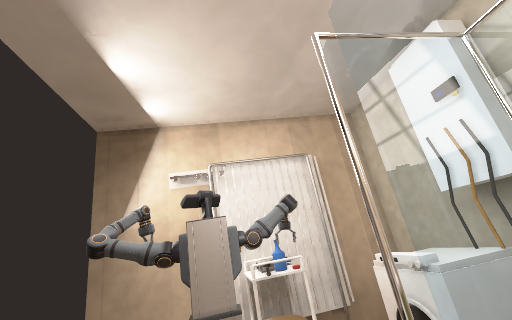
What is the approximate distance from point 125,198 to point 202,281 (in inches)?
73.45

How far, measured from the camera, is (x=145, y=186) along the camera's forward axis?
2487mm

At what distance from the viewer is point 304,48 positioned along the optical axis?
196.7 centimetres

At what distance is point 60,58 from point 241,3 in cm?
133.4

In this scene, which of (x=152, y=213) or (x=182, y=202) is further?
(x=152, y=213)

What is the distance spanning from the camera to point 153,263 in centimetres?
110.5

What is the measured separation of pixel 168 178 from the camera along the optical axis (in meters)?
2.552

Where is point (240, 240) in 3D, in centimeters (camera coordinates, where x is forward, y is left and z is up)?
(117.0, 7.7, -40.1)

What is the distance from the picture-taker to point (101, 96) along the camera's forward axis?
2.098m

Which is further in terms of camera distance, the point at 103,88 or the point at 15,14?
the point at 103,88

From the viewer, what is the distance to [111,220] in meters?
2.325

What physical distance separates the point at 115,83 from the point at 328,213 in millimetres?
2416

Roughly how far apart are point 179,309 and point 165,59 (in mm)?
2174

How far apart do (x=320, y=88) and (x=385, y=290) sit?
1.945m

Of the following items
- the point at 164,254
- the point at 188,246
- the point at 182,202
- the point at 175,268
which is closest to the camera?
the point at 188,246

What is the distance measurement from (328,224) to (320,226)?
9.6 centimetres

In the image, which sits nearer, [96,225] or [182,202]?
[182,202]

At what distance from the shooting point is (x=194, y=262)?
955 mm

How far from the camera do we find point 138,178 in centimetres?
250.6

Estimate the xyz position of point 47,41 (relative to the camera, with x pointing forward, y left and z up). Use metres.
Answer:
(1.530, 1.359, 0.773)

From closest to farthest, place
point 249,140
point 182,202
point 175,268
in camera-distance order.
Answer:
point 182,202 < point 175,268 < point 249,140

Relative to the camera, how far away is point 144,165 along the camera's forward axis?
8.413 feet

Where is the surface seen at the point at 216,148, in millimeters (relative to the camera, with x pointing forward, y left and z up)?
(2757, 464, 135)
